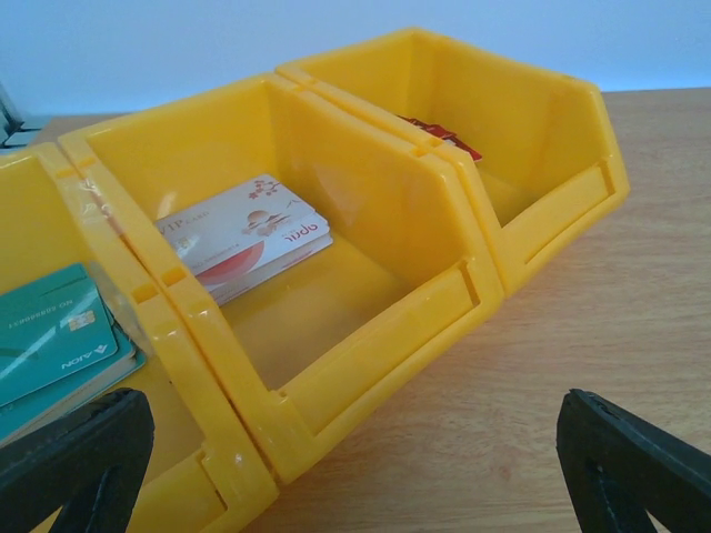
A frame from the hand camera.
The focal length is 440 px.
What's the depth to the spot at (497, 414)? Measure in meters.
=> roughly 0.184 m
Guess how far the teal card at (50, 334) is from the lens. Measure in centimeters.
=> roughly 19.2 cm
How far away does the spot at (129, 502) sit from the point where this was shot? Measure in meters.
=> roughly 0.086 m
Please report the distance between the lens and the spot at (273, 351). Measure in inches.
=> roughly 8.1 in
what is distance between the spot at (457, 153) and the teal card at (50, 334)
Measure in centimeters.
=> roughly 19.5 cm
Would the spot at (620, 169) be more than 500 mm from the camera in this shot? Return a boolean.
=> false
